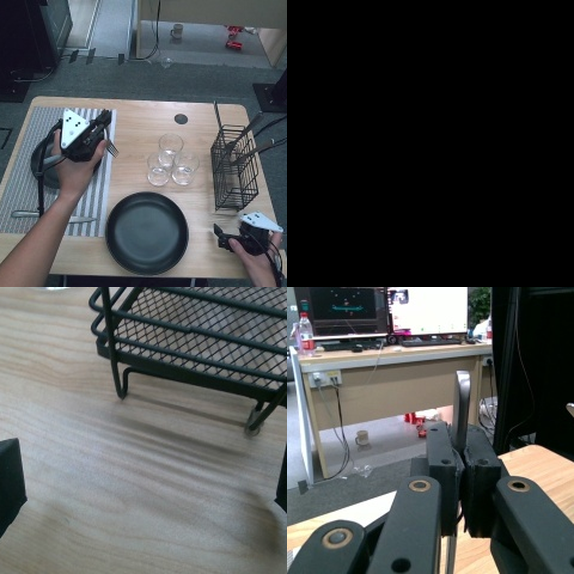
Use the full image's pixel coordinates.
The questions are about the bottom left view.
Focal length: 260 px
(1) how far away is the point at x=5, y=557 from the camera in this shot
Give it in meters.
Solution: 0.093 meters
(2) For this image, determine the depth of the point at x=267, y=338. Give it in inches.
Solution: 6.0 inches
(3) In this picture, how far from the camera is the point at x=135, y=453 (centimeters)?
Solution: 11.6 centimeters
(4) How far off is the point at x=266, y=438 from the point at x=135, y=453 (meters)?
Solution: 0.059 meters
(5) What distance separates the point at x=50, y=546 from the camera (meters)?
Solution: 0.096 meters
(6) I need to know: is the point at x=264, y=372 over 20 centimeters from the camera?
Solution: no
